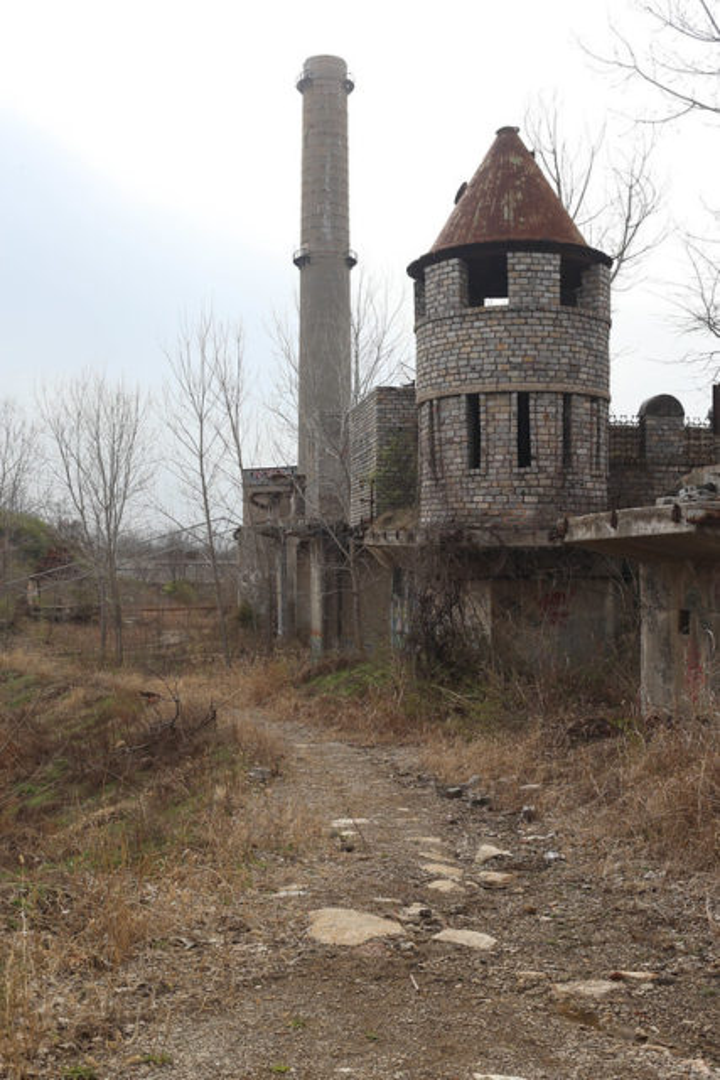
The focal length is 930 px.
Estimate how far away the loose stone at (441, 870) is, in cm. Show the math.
Edges: (420, 866), (462, 876)
Real size ≈ 28.0 cm
Apparent size = √((462 − 420)² + (876 − 866)²) = 43 px
Distance = focal length × real size ÷ apparent size = 930 × 28.0 ÷ 43 = 605.6 cm
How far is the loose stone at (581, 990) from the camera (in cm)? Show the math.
Edges: (551, 989), (619, 989)
Real size ≈ 30.4 cm
Apparent size = 619 − 551 = 68 px
Distance = focal length × real size ÷ apparent size = 930 × 30.4 ÷ 68 = 415.8 cm
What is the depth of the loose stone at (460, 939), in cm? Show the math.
Edges: (434, 934), (495, 947)
Real size ≈ 32.4 cm
Apparent size = √((495 − 434)² + (947 − 934)²) = 62 px
Distance = focal length × real size ÷ apparent size = 930 × 32.4 ÷ 62 = 486.0 cm
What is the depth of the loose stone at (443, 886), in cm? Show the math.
Edges: (427, 886), (462, 886)
Real size ≈ 21.4 cm
Apparent size = 462 − 427 = 35 px
Distance = focal length × real size ÷ apparent size = 930 × 21.4 ÷ 35 = 568.6 cm
